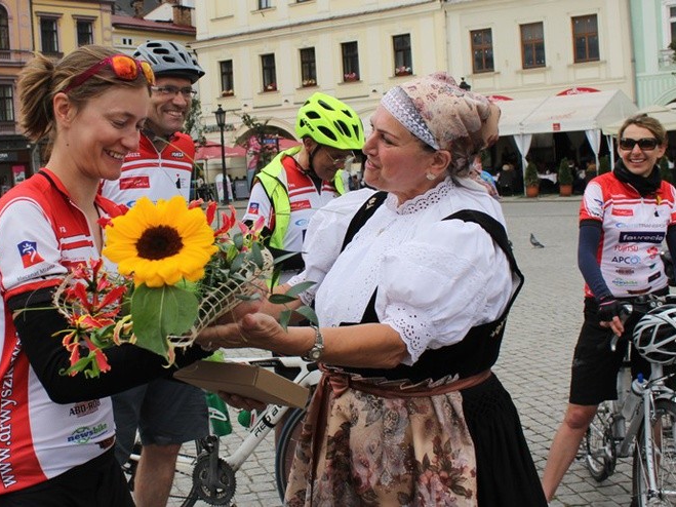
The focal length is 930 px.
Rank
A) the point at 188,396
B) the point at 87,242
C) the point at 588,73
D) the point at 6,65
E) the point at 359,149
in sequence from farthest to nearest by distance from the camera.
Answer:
the point at 6,65 > the point at 588,73 > the point at 359,149 > the point at 188,396 > the point at 87,242

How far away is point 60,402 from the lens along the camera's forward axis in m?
2.07

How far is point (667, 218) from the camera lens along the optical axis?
4.66 m

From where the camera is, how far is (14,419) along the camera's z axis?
2.26 meters

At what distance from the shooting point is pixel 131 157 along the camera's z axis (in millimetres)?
3953

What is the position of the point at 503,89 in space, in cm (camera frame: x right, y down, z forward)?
(664, -658, 3742)

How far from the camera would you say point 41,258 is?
2.12 m

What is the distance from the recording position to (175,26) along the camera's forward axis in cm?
5905

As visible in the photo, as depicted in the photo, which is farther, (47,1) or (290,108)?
(47,1)

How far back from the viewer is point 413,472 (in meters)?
2.49

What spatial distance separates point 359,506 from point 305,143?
9.30ft

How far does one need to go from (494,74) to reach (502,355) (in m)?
30.5

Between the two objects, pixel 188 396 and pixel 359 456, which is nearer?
pixel 359 456

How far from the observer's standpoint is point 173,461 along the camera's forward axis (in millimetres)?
3829

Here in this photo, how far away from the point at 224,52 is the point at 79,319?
149 ft

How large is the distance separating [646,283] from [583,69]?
1294 inches

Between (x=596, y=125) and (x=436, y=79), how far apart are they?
30.6m

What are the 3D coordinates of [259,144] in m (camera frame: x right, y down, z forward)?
(-3.22, -4.45, 37.88)

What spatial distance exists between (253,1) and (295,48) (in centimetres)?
347

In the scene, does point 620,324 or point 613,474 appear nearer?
point 620,324

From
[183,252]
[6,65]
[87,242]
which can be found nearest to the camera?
[183,252]

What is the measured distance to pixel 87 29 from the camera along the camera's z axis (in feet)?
182

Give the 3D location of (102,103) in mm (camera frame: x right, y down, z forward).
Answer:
(-597, -380, 2349)
